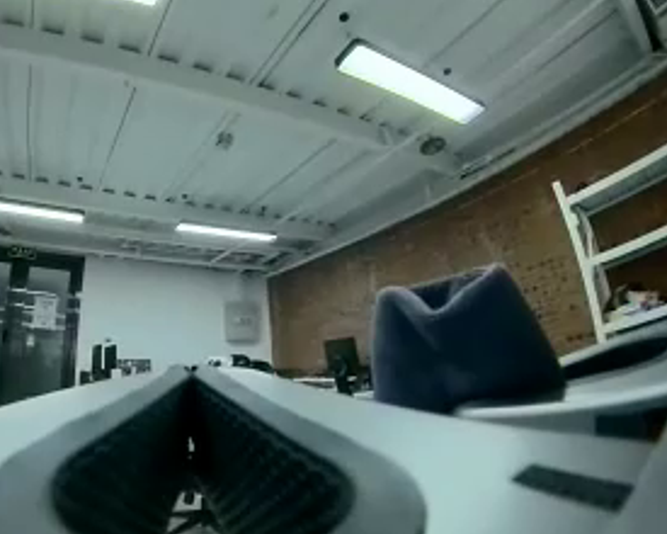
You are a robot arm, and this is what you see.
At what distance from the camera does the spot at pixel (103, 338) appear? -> Maybe 4.037 m.
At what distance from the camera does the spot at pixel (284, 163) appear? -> Maybe 3.406 m.
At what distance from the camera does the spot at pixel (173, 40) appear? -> Maybe 1.672 m.
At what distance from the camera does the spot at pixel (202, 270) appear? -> Maybe 5.141 m.
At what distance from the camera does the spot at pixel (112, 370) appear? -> Maybe 2.679 m.
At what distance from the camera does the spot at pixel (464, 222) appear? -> Maybe 3.833 m.
